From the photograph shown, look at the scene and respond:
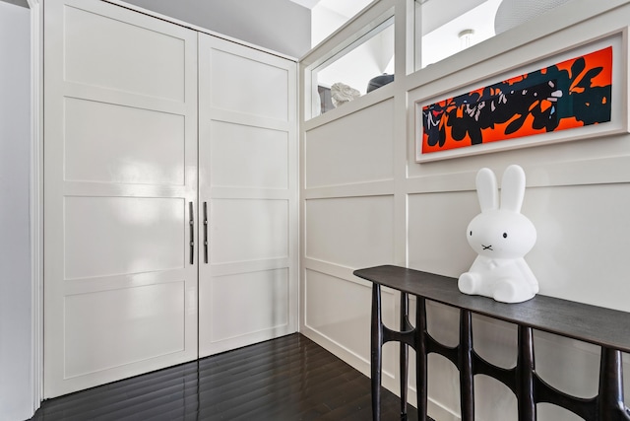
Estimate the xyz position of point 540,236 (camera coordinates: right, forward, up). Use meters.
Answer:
(0.89, 1.23, -0.10)

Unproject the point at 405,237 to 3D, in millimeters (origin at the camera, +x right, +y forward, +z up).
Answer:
(509, 1763, -150)

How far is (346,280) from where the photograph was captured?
2244mm

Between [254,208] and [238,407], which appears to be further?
[254,208]

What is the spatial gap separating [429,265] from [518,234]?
57 centimetres

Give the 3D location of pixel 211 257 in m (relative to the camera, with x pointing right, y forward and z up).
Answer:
(-0.78, 2.35, -0.36)

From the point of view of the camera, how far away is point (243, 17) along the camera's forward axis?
2715 millimetres

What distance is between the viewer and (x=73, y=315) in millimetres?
1902

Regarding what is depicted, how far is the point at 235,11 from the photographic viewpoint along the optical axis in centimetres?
267

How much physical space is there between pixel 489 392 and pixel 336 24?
3.36 meters

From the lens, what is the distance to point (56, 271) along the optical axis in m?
1.85

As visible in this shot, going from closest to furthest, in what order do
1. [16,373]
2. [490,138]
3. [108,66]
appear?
[490,138] → [16,373] → [108,66]

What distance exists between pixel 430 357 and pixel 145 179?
2.08 metres

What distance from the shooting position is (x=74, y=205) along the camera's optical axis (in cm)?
190

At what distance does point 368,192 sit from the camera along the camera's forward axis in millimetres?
2008

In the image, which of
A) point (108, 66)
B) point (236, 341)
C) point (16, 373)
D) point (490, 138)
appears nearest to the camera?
point (490, 138)

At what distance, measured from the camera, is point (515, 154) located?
129 centimetres

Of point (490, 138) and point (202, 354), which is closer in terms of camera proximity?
point (490, 138)

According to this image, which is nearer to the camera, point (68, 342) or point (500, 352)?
point (500, 352)

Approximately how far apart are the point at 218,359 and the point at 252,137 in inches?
67.6

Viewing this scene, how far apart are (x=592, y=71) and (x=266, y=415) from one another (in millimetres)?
2080

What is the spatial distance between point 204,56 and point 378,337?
7.31 ft

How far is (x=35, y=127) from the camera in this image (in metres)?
1.74
